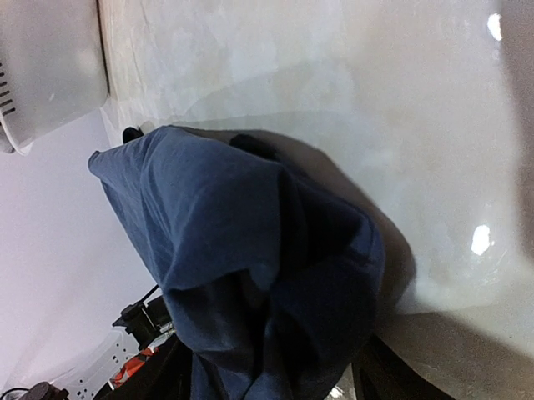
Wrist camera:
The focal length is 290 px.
In which direction, right or left, would the white plastic tub near (52, 72) travel across the frame if it were brought toward the middle?
a: left
b: right
b

If you ran np.flipud on the photo, which side would the white plastic tub near (52, 72) appear on, right or left?
a: right
b: left
b

